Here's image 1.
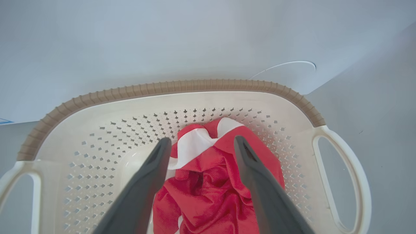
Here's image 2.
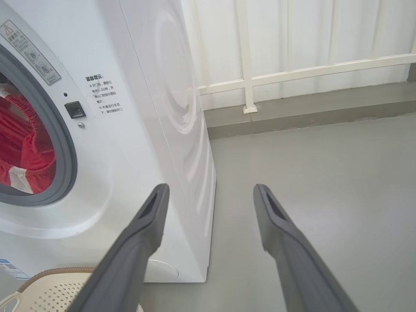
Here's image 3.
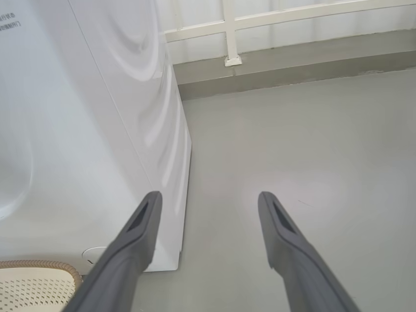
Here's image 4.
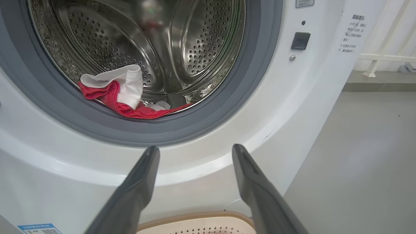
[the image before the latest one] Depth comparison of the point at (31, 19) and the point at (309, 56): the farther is the point at (309, 56).
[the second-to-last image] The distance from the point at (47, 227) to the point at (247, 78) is 35.7 inches.
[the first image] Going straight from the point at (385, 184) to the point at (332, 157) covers 6.2 inches.
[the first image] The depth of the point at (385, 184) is 14.5 inches.
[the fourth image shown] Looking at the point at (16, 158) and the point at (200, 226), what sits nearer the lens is the point at (16, 158).
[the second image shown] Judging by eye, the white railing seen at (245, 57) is 42.8 inches from the camera.
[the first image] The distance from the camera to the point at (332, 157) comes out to 14.5 inches.
